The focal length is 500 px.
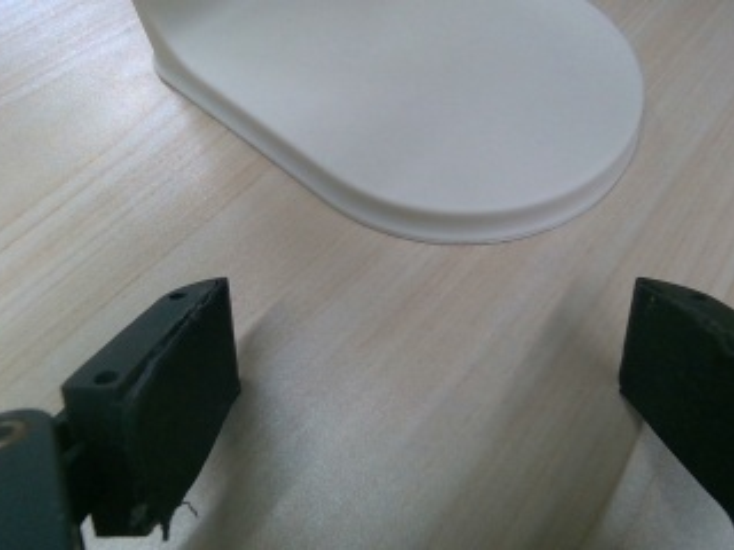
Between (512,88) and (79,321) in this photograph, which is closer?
(79,321)

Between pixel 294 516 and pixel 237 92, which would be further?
pixel 237 92

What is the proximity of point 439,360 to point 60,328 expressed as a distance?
84mm

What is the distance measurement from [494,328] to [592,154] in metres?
0.051

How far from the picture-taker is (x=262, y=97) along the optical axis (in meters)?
0.137

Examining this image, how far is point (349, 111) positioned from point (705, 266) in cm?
9.4

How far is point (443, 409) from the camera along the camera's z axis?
99mm

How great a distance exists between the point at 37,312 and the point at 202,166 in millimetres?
53

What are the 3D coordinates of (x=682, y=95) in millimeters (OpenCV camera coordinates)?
(88, -50, 136)

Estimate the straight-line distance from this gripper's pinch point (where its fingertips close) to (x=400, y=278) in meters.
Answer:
0.008

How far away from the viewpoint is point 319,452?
0.097 metres

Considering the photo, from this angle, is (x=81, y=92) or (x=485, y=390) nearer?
(x=485, y=390)

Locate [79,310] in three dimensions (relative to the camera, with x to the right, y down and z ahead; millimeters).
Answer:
(-66, 8, 114)

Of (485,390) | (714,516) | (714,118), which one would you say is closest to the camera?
(714,516)

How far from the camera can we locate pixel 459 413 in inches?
3.90

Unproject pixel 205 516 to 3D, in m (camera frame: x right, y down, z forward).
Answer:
(-0.030, 0.045, 0.092)

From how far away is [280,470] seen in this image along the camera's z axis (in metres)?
0.095

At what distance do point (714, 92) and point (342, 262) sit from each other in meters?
0.115

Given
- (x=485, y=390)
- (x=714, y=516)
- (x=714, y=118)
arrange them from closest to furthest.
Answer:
(x=714, y=516)
(x=485, y=390)
(x=714, y=118)

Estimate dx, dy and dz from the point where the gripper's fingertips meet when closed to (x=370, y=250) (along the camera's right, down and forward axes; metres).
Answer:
(-0.012, -0.012, 0.007)

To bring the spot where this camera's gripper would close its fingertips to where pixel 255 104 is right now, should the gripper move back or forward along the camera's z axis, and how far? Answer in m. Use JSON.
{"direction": "forward", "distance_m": 0.023}

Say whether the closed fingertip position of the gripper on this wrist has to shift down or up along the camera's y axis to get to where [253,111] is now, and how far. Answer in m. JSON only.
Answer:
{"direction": "up", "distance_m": 0.051}

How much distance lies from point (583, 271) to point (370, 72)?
0.080 meters

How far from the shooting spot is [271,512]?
0.092 meters

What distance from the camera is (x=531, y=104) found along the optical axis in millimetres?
130

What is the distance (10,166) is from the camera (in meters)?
0.138

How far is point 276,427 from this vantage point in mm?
100
